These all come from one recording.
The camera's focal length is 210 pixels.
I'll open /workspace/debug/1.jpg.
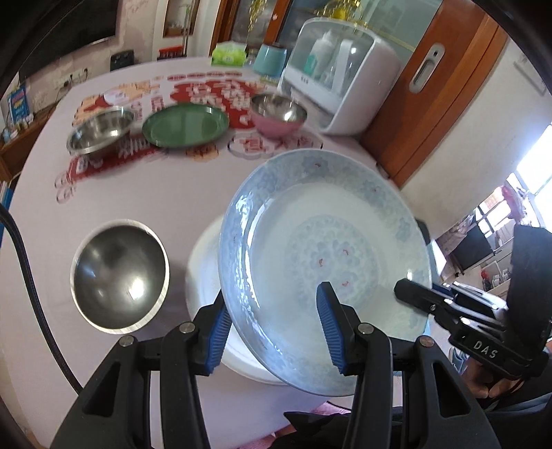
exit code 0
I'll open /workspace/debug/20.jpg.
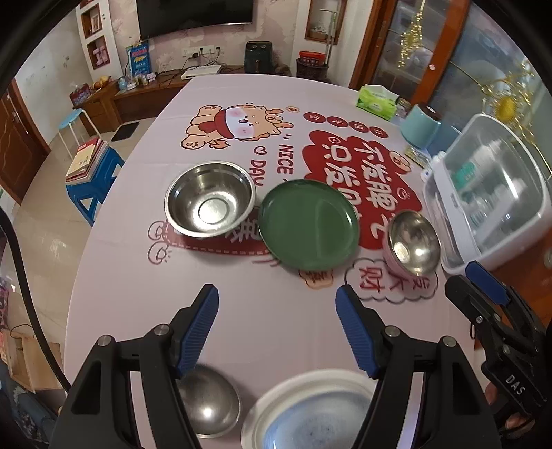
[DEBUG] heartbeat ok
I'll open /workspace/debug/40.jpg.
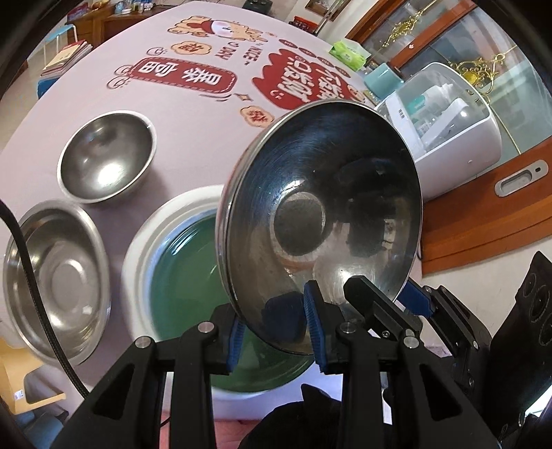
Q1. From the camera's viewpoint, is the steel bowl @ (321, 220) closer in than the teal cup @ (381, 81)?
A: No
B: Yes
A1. B

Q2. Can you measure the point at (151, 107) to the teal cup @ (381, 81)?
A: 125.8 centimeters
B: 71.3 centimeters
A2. B

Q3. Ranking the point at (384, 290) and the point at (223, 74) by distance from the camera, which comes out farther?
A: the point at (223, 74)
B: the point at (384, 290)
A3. A

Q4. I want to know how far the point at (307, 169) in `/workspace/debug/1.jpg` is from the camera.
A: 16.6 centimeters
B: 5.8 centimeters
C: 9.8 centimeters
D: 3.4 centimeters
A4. A

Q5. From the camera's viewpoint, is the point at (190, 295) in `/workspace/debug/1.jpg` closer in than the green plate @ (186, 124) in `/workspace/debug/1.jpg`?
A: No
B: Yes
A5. B

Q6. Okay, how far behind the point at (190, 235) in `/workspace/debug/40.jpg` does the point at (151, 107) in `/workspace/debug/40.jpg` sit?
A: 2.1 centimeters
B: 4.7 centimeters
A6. B

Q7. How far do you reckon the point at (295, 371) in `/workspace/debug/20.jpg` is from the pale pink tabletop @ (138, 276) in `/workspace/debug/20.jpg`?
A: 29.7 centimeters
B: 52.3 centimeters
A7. A

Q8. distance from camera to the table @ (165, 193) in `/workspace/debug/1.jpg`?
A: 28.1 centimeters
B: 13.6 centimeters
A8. A

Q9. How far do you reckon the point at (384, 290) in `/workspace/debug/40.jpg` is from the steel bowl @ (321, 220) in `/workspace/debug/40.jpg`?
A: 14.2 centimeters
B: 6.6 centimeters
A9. B

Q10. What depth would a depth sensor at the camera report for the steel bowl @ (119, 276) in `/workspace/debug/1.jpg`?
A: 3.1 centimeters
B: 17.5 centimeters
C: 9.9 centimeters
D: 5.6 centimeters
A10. B

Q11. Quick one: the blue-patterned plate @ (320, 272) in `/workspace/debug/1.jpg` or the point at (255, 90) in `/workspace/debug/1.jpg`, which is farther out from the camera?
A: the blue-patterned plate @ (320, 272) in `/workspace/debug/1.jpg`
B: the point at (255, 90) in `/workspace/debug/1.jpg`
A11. B

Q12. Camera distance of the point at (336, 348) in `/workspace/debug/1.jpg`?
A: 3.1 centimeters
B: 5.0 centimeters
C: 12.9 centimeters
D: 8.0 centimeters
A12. D

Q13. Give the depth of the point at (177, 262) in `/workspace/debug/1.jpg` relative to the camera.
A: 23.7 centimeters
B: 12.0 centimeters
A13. A

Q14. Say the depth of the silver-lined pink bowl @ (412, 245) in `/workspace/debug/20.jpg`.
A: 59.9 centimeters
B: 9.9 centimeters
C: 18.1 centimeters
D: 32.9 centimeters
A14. D

